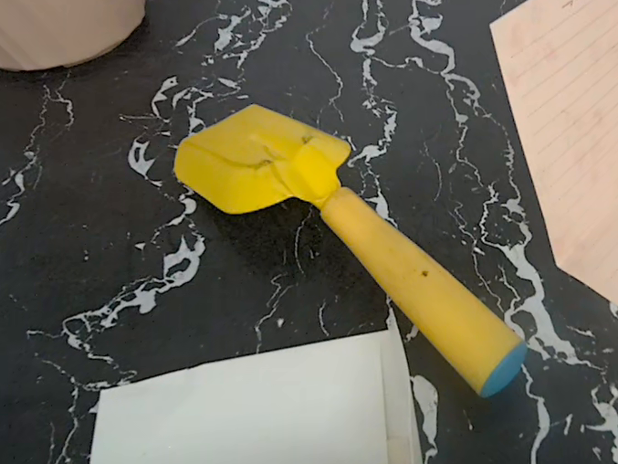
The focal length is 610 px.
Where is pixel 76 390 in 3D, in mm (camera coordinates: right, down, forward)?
(-82, 56, 254)

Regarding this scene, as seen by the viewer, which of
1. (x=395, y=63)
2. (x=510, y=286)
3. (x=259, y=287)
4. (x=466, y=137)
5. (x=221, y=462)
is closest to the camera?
(x=221, y=462)

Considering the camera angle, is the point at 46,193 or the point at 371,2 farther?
the point at 371,2

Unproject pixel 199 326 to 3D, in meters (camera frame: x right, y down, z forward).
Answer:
(-0.041, 0.036, 0.265)

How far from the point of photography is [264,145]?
0.295 metres

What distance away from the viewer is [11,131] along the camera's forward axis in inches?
14.39

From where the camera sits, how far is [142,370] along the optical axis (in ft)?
0.837

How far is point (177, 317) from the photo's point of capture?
10.61 inches

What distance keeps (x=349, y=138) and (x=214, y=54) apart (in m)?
0.112

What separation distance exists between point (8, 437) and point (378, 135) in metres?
0.201

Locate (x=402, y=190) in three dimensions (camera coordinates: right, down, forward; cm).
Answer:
(4.8, -1.9, 30.2)

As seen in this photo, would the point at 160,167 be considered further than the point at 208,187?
Yes

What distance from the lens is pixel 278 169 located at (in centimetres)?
27.7

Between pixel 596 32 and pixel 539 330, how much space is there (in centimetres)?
12.6

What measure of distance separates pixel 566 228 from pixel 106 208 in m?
0.213

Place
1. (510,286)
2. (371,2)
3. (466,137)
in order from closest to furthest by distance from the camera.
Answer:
(510,286) → (466,137) → (371,2)

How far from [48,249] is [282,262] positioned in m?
0.102

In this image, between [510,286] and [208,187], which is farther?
[208,187]

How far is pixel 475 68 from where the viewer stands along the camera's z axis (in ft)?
1.186

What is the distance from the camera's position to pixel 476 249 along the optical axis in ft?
0.884

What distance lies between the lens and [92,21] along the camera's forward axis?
38.4 cm

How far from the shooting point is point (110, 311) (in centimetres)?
27.7

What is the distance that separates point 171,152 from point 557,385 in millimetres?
221
